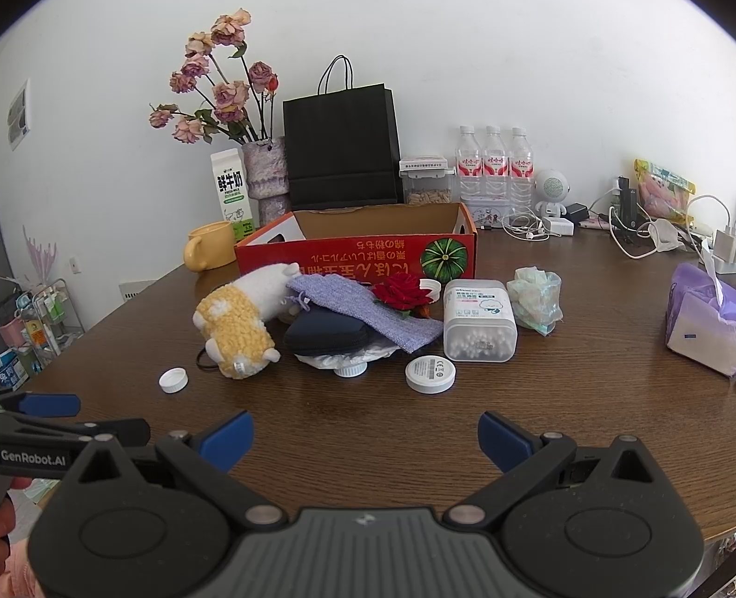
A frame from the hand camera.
Can you tell how far the spot at pixel (476, 55) is from the camera?
About 645 millimeters
Can you tell how far the spot at pixel (258, 91) is from the camera?
About 635 millimeters
Can you tell how far the spot at pixel (401, 502) is from the camera?
About 175 millimeters
Can you tell how far the spot at pixel (288, 411) is from the camera?
About 258 millimeters
Can you tell how far the spot at pixel (600, 382) is from the camera?
About 241 millimeters
Can you tell how far the spot at pixel (271, 282) is from the camera?
About 330 millimeters
Distance of the spot at pixel (411, 393) from camera < 400 millimeters?
Yes
